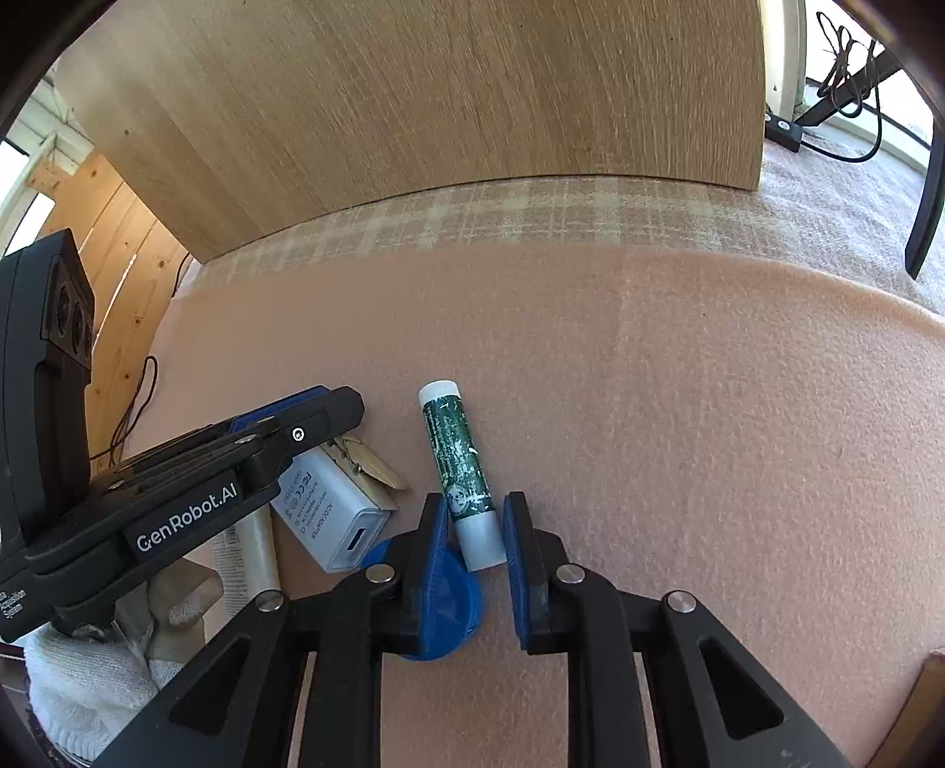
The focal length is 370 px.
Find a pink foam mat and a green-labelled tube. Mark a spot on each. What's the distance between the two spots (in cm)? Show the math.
Pink foam mat: at (709, 443), depth ≈ 10.7 cm
Green-labelled tube: at (458, 473), depth ≈ 12.0 cm
Difference in the image plane ≈ 8.7 cm
Depth difference = 12.0 − 10.7 = 1.3 cm
Straight-line distance = √(difference in the image plane² + depth difference²) = √(8.7² + 1.3²) = 8.8 cm
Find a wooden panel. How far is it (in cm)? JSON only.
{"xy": [443, 107], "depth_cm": 14.2}
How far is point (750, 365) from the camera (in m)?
0.107
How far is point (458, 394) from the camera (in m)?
0.135
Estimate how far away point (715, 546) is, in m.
0.097
